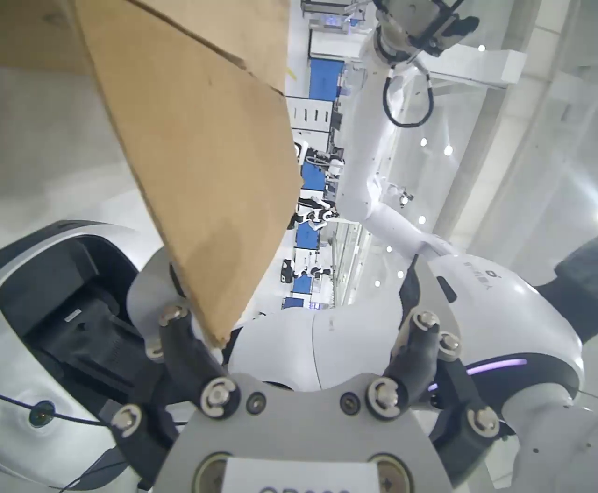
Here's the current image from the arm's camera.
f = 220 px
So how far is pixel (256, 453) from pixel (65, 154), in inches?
10 inches
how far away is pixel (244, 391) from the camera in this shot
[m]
0.06 metres
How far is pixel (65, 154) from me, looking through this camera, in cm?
18 centimetres
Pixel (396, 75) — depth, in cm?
33 centimetres
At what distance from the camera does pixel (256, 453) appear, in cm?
5 centimetres
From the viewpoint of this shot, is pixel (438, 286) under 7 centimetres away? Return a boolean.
False
